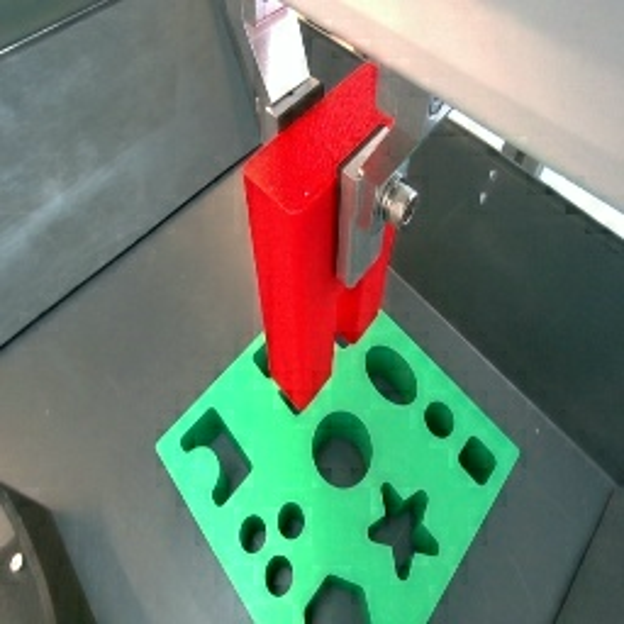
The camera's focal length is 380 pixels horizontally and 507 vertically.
> Tell me the distance between the camera and the point at (510, 286). Answer in inches.
14.4 in
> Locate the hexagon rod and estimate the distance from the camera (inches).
This photo doesn't show any hexagon rod.
